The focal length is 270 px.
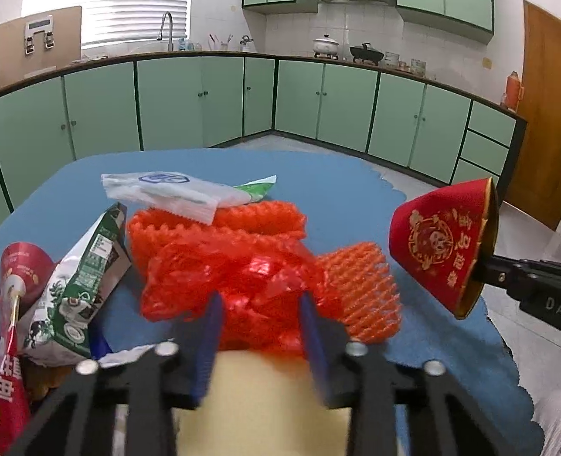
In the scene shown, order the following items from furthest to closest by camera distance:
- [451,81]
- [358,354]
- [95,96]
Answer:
[451,81], [95,96], [358,354]

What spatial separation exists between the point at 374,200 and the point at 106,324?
31.4 cm

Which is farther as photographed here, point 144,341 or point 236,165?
point 236,165

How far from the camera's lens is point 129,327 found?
150mm

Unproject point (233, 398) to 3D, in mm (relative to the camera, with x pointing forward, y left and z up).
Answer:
(100, 20, -75)

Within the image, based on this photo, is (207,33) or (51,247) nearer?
(51,247)

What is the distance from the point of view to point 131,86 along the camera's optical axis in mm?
1192

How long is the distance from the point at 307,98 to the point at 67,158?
190.7cm

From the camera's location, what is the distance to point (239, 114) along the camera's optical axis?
80.14 inches

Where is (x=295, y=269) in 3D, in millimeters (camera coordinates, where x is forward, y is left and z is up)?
(129, -7, -20)

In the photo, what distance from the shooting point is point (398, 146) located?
1.906 metres

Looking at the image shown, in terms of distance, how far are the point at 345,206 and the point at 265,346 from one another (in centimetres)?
22.2

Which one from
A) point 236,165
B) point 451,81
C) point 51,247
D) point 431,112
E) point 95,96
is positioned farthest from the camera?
point 451,81

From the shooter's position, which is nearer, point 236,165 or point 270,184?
point 270,184

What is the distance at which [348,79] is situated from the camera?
1868mm

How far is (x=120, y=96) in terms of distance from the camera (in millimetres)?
1161

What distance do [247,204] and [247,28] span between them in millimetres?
2997

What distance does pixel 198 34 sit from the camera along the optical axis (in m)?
1.863

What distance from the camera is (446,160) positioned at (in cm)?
171.7

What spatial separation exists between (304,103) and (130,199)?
232.5cm

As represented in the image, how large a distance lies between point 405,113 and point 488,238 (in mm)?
2014

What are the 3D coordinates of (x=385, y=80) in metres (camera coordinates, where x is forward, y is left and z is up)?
(1.710, -0.819, 1.124)

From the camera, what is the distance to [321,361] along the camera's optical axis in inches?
3.01
